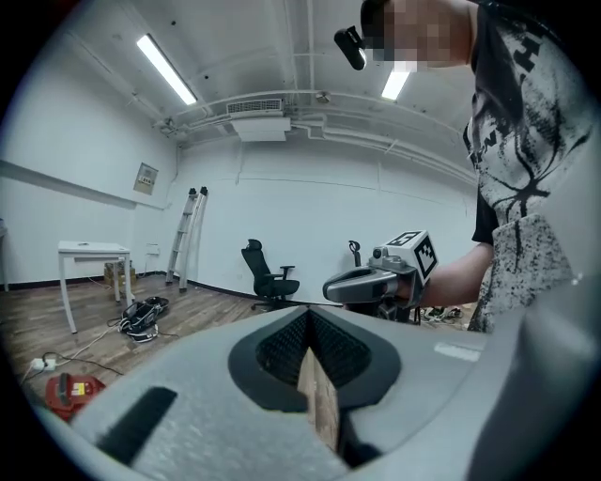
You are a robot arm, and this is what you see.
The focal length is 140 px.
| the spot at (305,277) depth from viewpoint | 224.3 centimetres. |
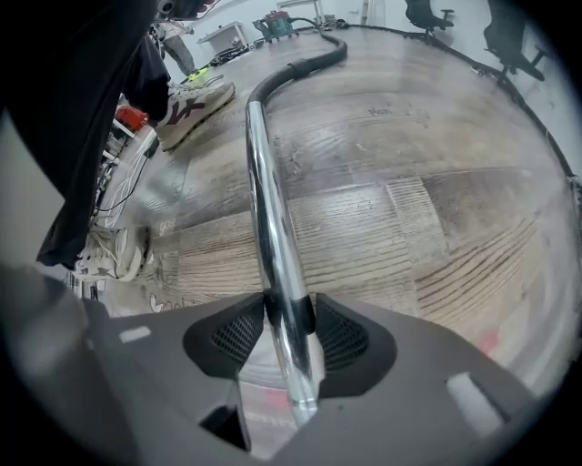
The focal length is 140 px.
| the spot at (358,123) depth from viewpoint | 15.6 centimetres. |
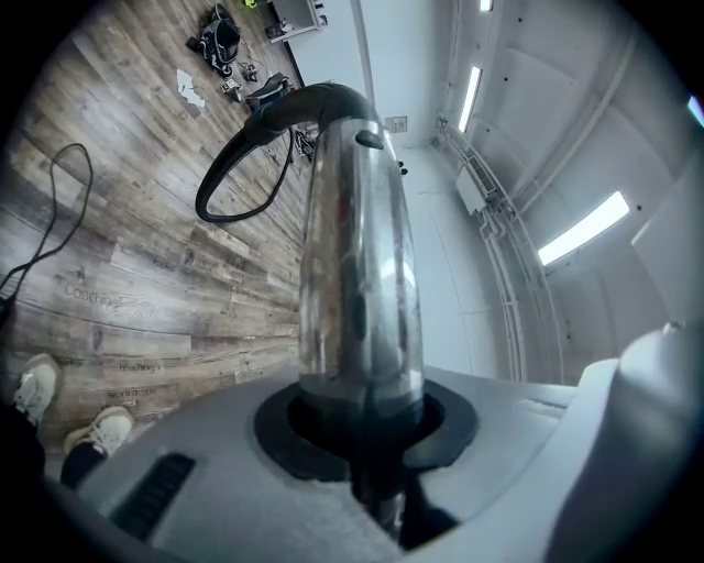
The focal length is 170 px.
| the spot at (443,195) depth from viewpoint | 315.6 centimetres. |
